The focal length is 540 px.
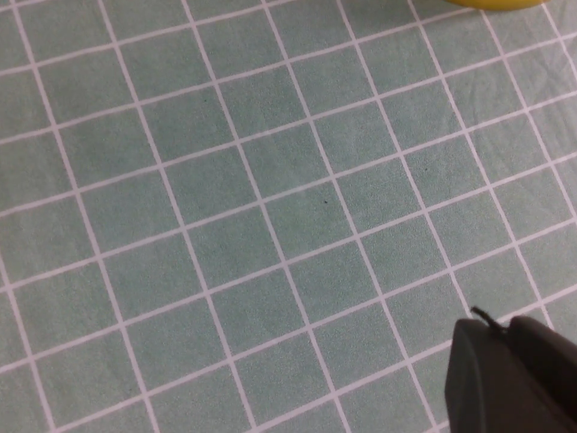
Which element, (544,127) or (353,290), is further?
(544,127)

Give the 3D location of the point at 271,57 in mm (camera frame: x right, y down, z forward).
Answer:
(-11, -102, 351)

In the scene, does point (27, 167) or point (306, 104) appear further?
point (306, 104)

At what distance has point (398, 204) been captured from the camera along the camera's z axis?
347 mm

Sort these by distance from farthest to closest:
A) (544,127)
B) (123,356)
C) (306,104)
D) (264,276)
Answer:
(544,127) > (306,104) > (264,276) > (123,356)

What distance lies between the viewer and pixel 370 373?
1.053 feet

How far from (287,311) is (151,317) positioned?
3.07 inches

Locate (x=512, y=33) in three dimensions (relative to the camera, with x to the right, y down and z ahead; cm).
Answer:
(16.0, -13.0, 39.1)

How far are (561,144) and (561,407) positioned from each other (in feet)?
1.10

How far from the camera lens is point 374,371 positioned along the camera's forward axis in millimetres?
322

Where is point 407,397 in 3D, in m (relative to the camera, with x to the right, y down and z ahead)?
(0.070, 0.107, 0.322)

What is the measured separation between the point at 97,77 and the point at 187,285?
13.6 centimetres

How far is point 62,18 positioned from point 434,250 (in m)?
0.27

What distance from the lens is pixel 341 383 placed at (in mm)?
316

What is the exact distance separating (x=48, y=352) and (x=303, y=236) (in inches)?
6.12

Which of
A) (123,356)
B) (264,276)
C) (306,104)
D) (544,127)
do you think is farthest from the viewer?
(544,127)

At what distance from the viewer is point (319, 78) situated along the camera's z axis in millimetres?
354

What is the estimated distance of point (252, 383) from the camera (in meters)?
0.31

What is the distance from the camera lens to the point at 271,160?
337 mm

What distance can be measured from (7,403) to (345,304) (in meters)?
0.19

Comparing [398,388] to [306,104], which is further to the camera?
[306,104]

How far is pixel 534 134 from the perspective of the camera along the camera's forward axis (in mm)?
378

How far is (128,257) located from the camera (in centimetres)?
30.9
